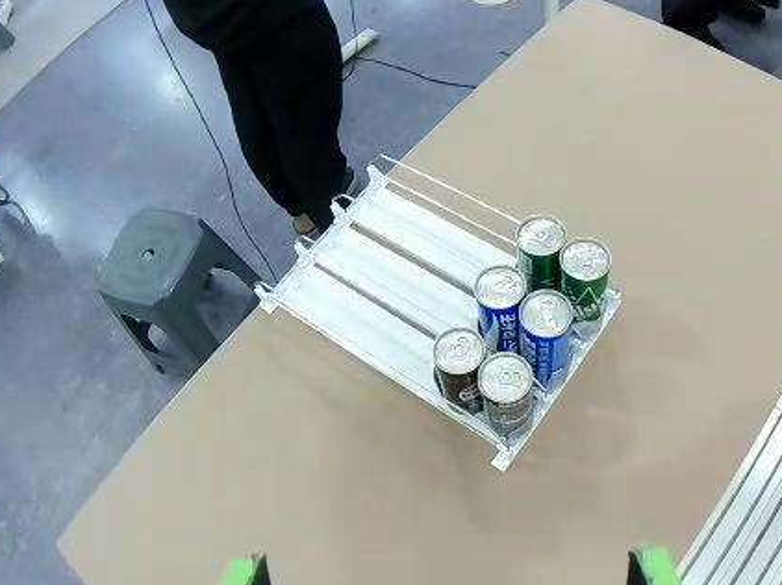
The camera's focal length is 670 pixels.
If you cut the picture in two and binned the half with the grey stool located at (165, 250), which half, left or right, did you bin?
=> Left
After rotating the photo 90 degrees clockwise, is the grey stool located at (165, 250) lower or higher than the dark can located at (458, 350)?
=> Higher
